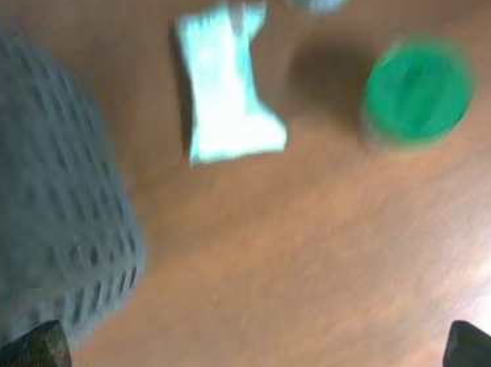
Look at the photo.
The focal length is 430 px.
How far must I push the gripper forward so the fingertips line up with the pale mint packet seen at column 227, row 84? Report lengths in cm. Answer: 27.9
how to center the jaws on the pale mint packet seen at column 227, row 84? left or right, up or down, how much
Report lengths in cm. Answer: left: 2.7 and up: 0.4
